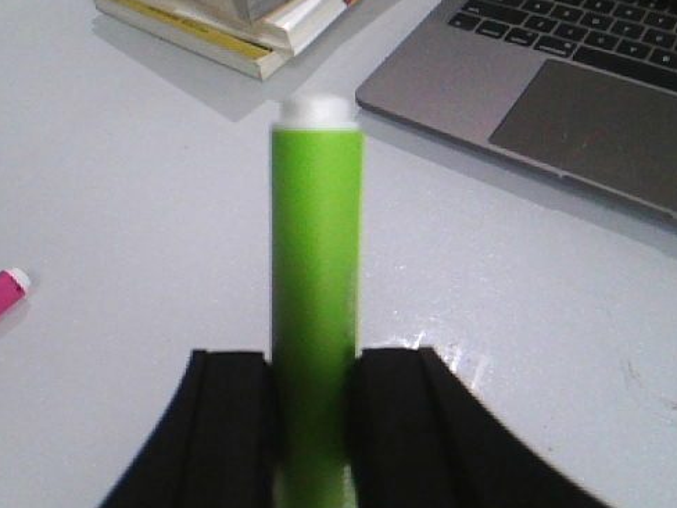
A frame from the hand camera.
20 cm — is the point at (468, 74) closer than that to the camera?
No.

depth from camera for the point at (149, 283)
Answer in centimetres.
32.9 cm.

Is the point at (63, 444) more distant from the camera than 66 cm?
No.

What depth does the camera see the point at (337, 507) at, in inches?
4.6 in.

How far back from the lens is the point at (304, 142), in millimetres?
96 mm.

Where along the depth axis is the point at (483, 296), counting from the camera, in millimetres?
320 mm.

